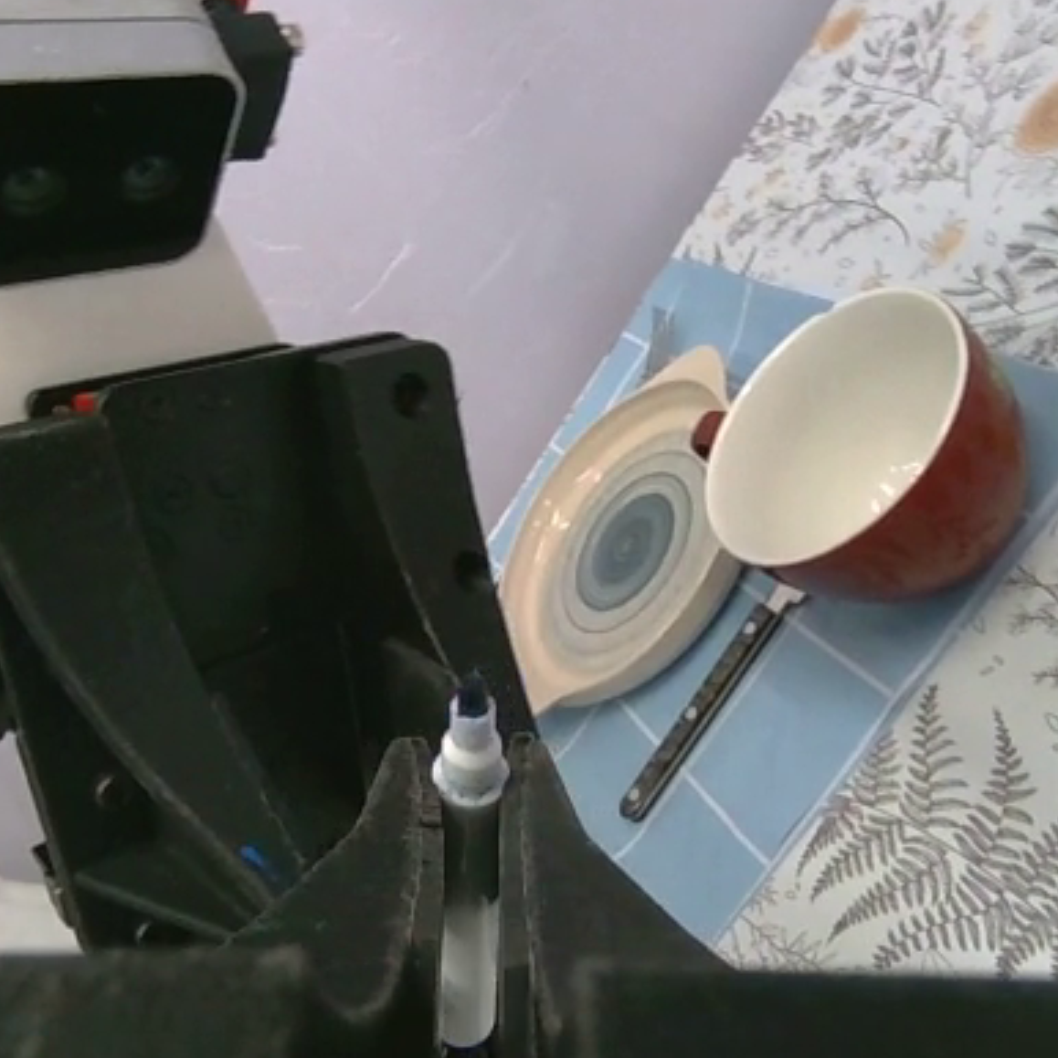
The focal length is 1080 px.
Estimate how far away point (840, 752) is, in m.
0.42
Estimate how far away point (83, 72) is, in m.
0.14
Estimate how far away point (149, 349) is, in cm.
18.3
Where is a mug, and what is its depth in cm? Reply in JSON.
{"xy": [867, 470], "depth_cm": 41.3}
